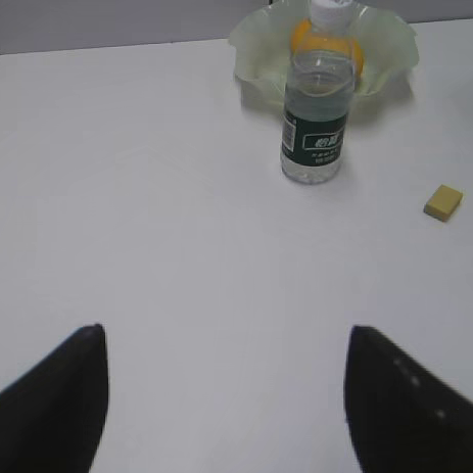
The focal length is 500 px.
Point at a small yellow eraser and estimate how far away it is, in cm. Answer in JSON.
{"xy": [441, 204], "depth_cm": 45.2}
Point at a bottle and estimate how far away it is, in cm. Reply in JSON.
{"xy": [321, 77], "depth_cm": 41.5}
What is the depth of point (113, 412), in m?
0.354
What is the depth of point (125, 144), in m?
0.551
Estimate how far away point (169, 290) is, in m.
0.419
